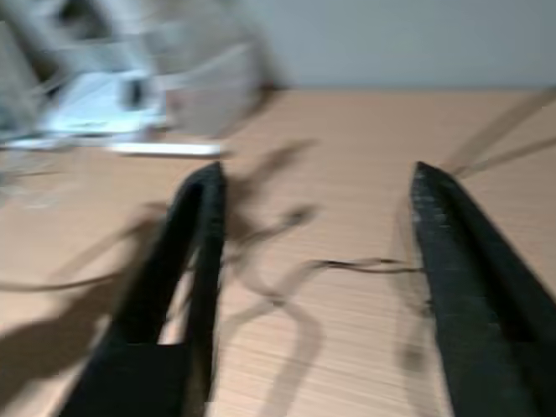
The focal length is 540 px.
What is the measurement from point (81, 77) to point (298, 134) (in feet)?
1.312

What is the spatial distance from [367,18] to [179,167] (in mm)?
291

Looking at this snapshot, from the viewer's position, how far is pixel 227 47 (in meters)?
0.606

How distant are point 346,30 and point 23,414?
538 millimetres

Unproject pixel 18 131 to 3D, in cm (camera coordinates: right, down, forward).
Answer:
(-39.6, -11.8, 82.1)

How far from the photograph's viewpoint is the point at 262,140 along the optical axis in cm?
66.4

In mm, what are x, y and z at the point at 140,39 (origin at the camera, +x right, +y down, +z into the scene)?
(-143, -176, 557)

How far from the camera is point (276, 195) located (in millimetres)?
606

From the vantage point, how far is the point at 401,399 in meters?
0.437

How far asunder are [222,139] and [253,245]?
0.168m

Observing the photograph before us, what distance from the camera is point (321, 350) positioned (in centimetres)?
48.6

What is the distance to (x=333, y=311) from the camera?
0.503m

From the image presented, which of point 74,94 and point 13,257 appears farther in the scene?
point 74,94

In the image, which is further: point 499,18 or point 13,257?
point 13,257

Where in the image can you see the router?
(96, 108)

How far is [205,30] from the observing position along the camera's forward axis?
1.888 ft

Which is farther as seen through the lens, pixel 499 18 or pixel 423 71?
pixel 423 71

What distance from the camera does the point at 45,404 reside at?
22.21 inches
